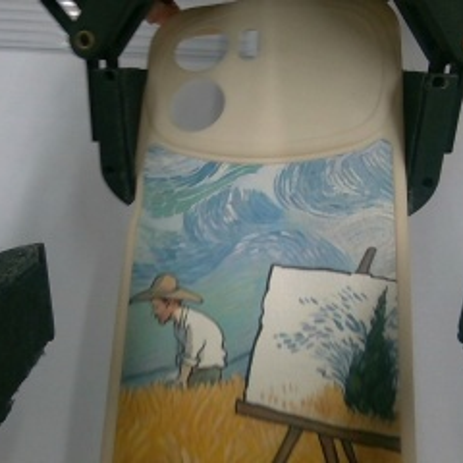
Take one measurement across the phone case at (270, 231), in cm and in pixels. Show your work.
Physical size ≈ 8.0 cm
Edges: (132, 231), (406, 231)
Apparent size = 406 − 132 = 274 px
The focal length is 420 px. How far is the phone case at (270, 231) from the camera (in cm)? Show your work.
Distance from the camera = focal length × physical size / apparent size = 420 × 8.0 / 274 = 12.3 cm
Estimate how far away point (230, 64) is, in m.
0.134
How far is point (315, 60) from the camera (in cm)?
13.1
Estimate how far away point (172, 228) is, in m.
0.125
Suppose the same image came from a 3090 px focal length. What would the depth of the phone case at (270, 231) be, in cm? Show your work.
Distance from the camera = focal length × physical size / apparent size = 3090 × 8.0 / 274 = 90.2 cm
